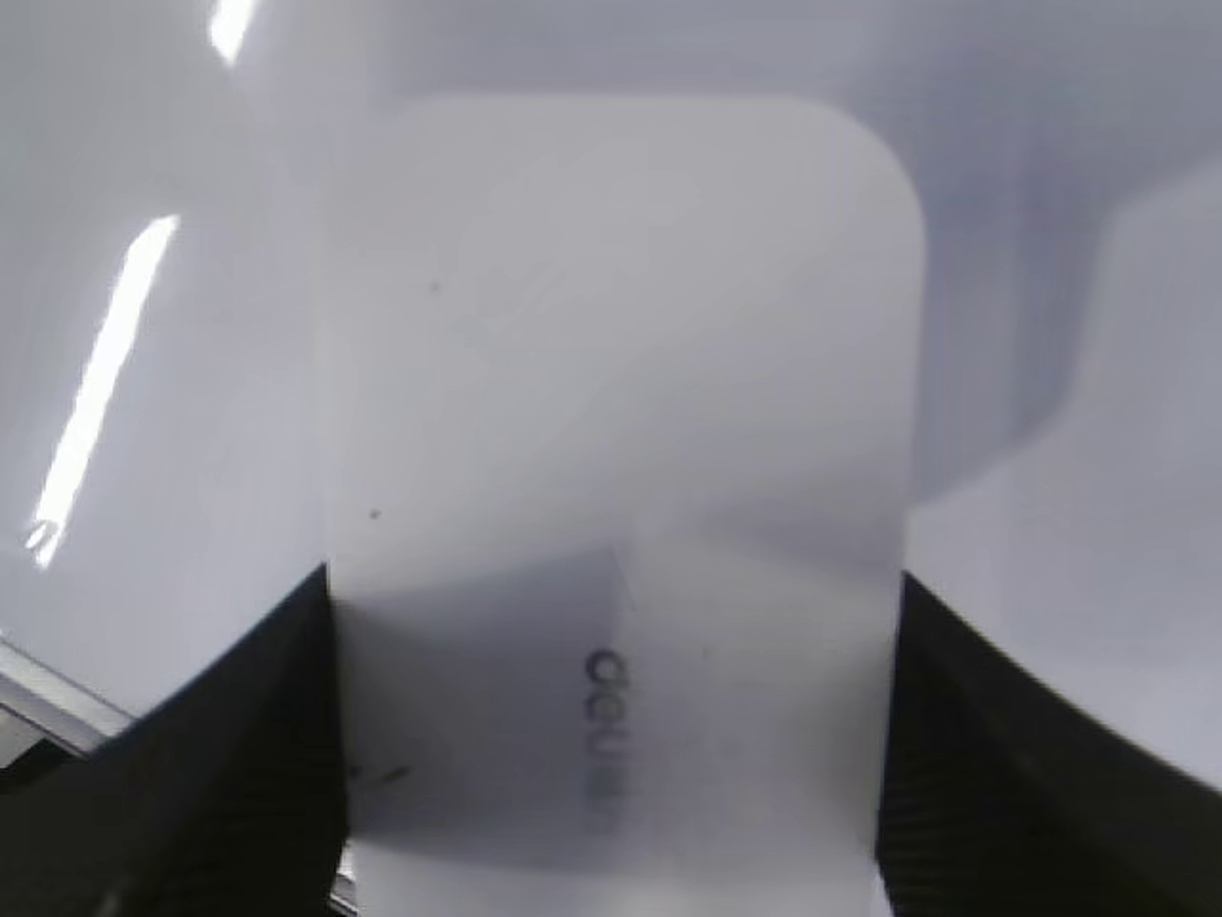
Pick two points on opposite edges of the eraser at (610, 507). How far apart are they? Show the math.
Actual size ≈ 5.9 cm
Endpoints: (335, 504), (904, 511)
Size in the image = √((904 - 335)² + (511 - 504)²) = 569 px
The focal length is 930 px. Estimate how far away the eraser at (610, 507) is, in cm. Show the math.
Distance from the camera = focal length · actual size / size in the image = 930 · 5.9 / 569 = 9.6 cm
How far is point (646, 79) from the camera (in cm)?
17.6
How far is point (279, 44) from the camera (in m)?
0.188
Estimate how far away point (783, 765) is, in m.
0.099
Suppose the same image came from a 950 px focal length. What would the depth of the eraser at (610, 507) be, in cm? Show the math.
Distance from the camera = focal length · actual size / size in the image = 950 · 5.9 / 569 = 9.9 cm
